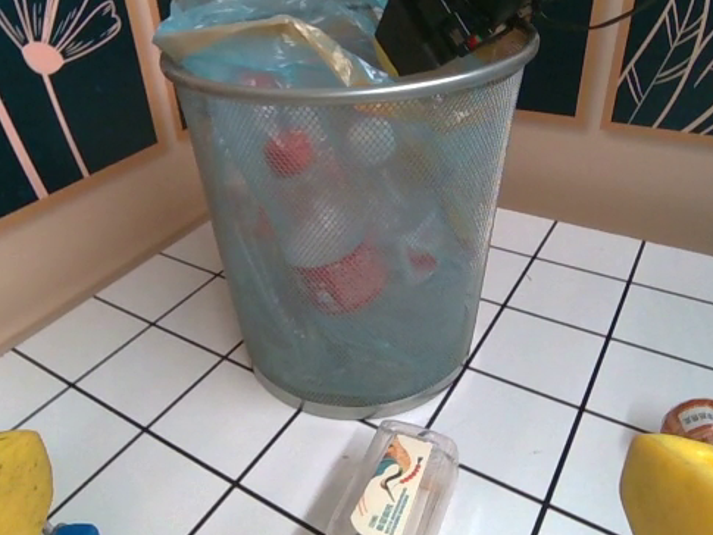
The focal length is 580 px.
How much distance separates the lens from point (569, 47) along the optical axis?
0.690 metres

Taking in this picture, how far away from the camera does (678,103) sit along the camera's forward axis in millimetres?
661

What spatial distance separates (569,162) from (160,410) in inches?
22.61

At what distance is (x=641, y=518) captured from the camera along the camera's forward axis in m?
0.093

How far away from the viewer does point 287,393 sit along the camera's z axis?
0.495 meters

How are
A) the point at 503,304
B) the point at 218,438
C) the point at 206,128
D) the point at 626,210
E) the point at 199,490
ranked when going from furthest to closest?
the point at 626,210 → the point at 503,304 → the point at 218,438 → the point at 199,490 → the point at 206,128

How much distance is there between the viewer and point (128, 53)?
0.639 metres

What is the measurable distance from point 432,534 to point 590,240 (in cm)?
43.9

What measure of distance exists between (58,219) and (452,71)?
1.498 ft

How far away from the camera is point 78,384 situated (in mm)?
524

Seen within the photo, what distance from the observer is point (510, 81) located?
1.172 feet

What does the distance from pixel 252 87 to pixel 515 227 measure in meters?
0.478

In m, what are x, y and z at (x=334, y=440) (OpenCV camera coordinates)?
(-0.018, 0.137, 0.467)

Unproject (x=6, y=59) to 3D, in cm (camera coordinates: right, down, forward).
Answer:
(-33.2, -19.8, 52.6)

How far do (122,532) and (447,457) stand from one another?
233 millimetres

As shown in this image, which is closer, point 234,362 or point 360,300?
point 360,300

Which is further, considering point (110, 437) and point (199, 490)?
point (110, 437)

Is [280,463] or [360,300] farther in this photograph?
[280,463]

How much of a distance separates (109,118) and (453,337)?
1.491ft

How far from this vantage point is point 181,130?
737 mm

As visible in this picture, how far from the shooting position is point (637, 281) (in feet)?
2.047

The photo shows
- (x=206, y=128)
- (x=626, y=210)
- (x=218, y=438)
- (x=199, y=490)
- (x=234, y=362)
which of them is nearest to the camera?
(x=206, y=128)

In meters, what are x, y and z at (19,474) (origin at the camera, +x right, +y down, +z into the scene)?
(-0.050, 0.031, 0.085)
